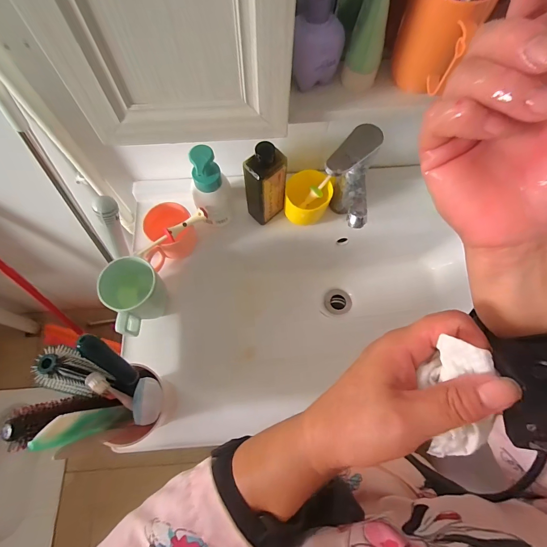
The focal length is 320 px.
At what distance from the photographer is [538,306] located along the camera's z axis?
168mm

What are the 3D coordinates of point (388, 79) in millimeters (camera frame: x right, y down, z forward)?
(145, -245, 399)

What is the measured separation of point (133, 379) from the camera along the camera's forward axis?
0.394 meters

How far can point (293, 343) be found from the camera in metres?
0.716

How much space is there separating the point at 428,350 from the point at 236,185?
1.508 ft

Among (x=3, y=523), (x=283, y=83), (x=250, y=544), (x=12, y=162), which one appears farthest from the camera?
(x=3, y=523)

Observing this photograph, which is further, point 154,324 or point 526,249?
point 154,324

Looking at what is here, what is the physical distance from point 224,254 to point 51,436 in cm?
40.9

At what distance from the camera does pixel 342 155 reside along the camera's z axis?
1.400 ft

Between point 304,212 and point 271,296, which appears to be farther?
point 271,296

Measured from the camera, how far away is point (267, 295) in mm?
700

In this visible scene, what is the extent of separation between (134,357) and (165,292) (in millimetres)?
119

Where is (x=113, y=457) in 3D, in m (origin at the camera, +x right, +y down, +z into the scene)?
(-0.671, 0.772, 1.324)

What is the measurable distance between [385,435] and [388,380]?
0.087ft

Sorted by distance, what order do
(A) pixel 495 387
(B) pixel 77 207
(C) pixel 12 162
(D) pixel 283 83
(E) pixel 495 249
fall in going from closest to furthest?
(A) pixel 495 387
(E) pixel 495 249
(D) pixel 283 83
(B) pixel 77 207
(C) pixel 12 162

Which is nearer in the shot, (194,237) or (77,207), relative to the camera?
(194,237)

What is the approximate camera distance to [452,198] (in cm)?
17.1

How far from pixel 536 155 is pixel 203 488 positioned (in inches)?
10.54

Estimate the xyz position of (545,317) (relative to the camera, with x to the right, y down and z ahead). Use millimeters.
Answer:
(145, 23, 168)

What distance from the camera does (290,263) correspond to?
0.704 meters

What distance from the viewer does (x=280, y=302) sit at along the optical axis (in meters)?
0.713

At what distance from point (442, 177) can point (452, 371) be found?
0.104 m

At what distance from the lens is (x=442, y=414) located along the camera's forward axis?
0.151 metres
